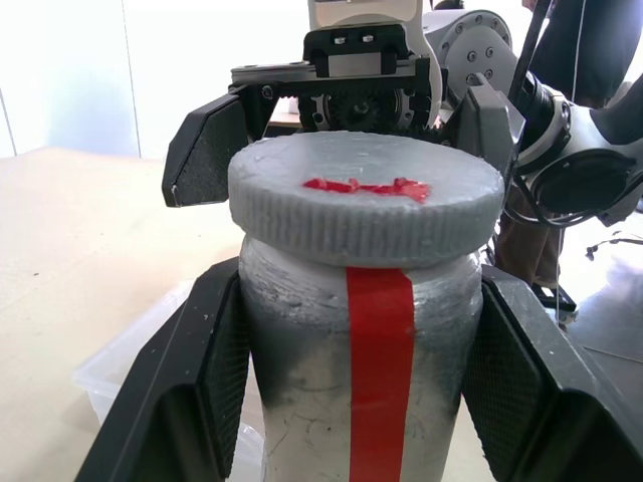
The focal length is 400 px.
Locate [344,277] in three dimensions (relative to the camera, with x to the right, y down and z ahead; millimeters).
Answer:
(4, 6, 62)

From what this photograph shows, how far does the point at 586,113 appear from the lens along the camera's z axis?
0.884 feet

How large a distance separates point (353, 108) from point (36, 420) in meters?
0.28

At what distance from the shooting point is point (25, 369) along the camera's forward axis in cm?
28.8

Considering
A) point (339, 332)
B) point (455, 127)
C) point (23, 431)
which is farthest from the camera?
point (23, 431)

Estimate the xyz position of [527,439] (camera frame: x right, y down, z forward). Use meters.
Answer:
(0.033, 0.031, 0.062)

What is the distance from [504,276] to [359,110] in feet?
0.32

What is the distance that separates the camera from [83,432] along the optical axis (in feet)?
0.81

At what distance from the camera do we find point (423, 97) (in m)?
0.15

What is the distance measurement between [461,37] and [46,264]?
44.3cm

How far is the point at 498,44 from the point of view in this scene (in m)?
0.22

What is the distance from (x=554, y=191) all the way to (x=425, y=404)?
0.859ft

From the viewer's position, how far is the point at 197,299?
7.5 cm

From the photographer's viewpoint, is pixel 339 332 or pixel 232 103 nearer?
pixel 339 332

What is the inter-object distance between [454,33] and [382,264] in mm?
207

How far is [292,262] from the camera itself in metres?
0.07

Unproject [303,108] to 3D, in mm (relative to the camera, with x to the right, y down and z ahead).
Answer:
(-7, -52, 155)

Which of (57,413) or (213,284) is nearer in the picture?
(213,284)

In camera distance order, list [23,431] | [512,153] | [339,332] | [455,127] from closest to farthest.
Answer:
[339,332], [512,153], [455,127], [23,431]

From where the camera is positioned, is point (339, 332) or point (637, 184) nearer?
point (339, 332)

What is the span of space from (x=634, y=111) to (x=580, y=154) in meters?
0.04

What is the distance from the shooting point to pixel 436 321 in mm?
65

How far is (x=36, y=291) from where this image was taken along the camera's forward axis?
0.38 metres
